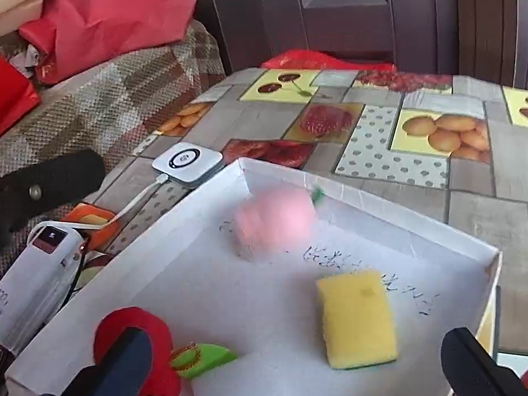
(1) Planning a pinch grasp on the yellow sponge: how wide is it (metres)?
Solution: 0.042
(2) Compute the norm of the vector from the yellow sponge @ (x=357, y=324) to the pink plush toy @ (x=276, y=220). [metres]
Solution: 0.099
(3) Width across the pink plush toy, please. [metres]
Solution: 0.062
(4) Depth to the yellow sponge, please. [metres]
Solution: 0.200
